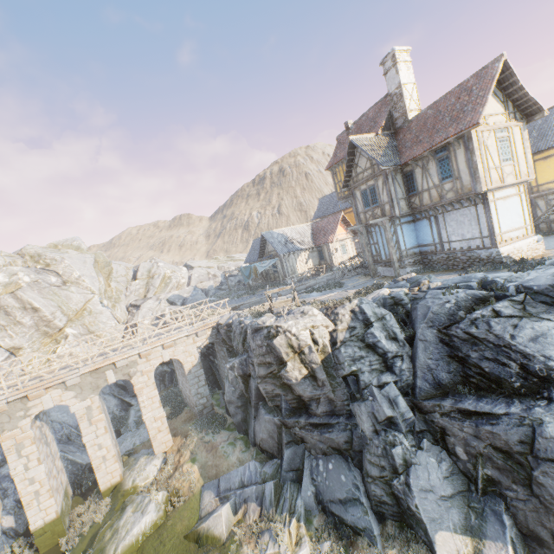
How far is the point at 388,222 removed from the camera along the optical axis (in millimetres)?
18391

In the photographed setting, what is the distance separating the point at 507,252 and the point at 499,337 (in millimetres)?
6923

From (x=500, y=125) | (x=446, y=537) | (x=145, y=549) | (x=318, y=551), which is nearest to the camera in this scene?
(x=446, y=537)

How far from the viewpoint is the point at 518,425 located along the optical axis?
28.1 ft

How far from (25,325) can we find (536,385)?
120 ft

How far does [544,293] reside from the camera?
9617 mm

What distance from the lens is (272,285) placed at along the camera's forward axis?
32.5 meters

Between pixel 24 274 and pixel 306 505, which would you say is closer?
pixel 306 505

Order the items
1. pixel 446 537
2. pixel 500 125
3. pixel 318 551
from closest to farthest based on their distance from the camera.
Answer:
1. pixel 446 537
2. pixel 318 551
3. pixel 500 125

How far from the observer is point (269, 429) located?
14.0 metres

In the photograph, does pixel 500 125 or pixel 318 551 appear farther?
pixel 500 125

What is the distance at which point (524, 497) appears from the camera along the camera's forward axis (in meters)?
8.46

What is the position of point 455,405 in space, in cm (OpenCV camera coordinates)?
(636, 458, 986)

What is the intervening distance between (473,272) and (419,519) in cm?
1129

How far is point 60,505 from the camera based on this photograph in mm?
14961

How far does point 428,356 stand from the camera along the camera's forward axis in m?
11.1

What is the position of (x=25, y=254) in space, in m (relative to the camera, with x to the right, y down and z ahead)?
(-28.98, -2.64, 31.92)

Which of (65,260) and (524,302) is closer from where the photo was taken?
(524,302)

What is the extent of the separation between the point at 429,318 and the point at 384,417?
4.34 m

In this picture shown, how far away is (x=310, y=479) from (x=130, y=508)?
904cm

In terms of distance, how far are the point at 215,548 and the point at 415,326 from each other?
39.1 ft

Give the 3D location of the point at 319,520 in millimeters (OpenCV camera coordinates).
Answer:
(1723, 9800, 11141)

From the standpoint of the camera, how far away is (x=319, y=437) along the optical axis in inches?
489
